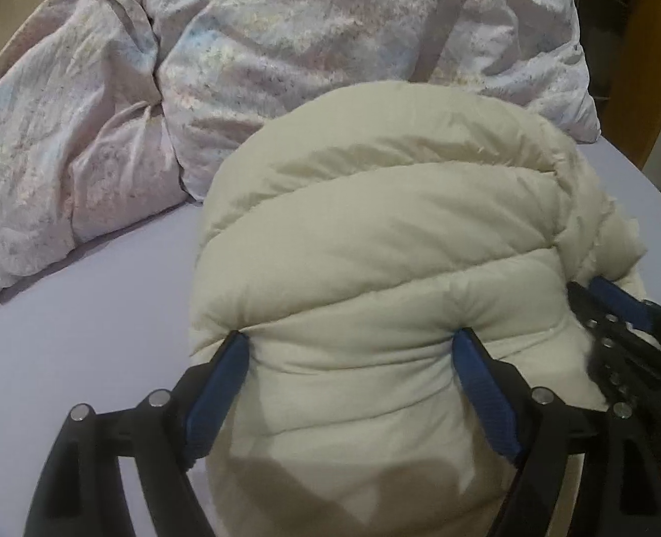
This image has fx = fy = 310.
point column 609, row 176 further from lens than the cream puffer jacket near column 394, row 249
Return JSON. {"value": true}
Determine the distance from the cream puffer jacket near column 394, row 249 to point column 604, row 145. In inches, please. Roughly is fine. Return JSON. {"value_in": 20}
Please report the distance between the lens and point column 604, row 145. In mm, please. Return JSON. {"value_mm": 316}
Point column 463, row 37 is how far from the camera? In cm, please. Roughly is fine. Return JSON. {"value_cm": 24}
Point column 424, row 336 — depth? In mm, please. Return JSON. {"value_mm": 103}
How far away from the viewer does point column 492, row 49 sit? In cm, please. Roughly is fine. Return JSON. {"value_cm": 24}
